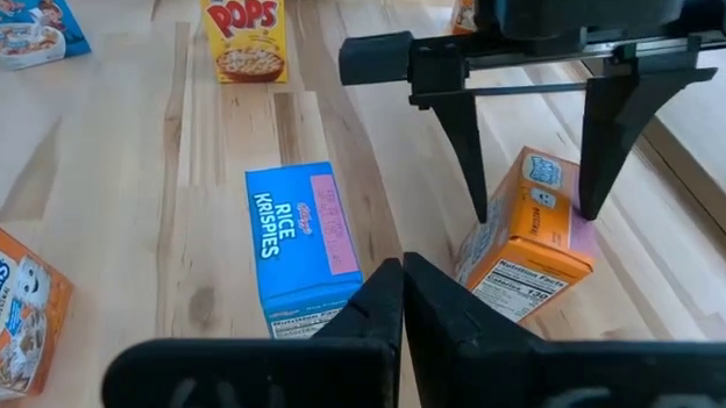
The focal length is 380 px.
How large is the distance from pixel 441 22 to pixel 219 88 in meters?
0.315

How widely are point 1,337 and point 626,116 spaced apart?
1.062 feet

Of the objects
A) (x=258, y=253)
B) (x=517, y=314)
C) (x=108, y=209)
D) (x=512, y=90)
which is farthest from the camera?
(x=512, y=90)

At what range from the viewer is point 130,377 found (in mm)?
36

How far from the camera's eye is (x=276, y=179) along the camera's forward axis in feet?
0.602

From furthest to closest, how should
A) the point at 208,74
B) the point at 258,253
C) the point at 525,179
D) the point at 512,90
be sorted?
the point at 512,90, the point at 208,74, the point at 525,179, the point at 258,253

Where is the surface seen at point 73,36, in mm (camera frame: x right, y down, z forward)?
(-294, -170, 381)

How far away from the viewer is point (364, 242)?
307 mm

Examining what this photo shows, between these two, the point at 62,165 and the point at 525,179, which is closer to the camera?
the point at 525,179

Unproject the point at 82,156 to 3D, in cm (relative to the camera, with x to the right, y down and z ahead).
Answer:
(-24.2, -4.1, 32.4)

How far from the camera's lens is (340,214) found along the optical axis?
0.577 ft

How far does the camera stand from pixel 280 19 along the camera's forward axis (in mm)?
349

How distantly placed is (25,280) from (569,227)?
29.8cm

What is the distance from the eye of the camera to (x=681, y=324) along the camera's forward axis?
0.296 metres

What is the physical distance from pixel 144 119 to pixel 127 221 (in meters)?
0.115

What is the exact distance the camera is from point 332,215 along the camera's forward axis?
6.88 inches

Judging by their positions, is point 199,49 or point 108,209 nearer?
point 108,209

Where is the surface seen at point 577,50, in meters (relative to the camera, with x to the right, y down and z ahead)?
(0.098, -0.070, 0.169)

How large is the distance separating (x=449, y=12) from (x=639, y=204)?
355 millimetres

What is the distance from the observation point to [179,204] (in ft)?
1.013

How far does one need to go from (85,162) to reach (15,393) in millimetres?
183

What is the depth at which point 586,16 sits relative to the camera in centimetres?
11.0
